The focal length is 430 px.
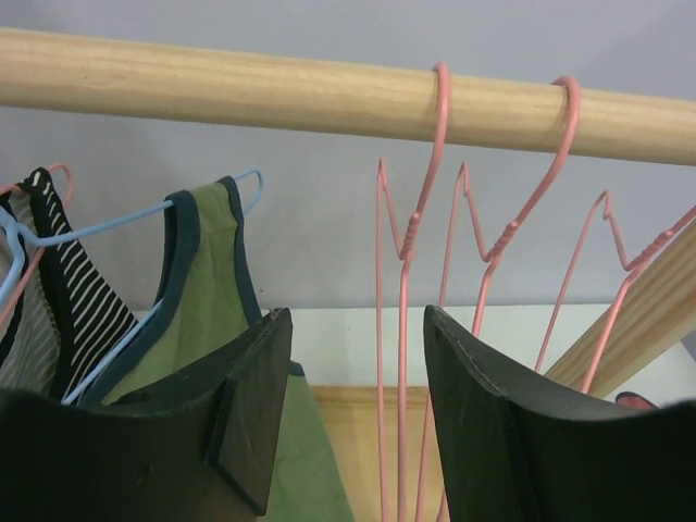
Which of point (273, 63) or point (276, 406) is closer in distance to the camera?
point (276, 406)

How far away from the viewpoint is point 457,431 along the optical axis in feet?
0.324

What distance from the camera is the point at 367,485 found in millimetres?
588

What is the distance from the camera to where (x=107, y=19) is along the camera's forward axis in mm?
414

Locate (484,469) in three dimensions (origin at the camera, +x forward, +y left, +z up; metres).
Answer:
(0.077, -0.024, -0.038)

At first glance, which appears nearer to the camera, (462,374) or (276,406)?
(462,374)

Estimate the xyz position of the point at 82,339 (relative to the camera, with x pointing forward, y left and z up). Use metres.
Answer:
(0.368, 0.237, -0.068)

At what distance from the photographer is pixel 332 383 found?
68.9cm

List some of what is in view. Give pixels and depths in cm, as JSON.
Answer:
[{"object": "wooden rail", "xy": [273, 91], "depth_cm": 15.7}]

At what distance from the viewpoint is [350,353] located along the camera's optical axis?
0.729 meters

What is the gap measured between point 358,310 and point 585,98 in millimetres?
644

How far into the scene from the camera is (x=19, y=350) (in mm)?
329

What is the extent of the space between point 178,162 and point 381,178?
0.267 meters

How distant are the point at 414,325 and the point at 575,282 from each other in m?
0.334

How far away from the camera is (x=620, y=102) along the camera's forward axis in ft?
0.577

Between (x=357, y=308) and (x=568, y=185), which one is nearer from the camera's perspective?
(x=568, y=185)

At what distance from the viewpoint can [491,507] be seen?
0.247ft

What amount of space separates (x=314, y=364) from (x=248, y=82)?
1.978ft
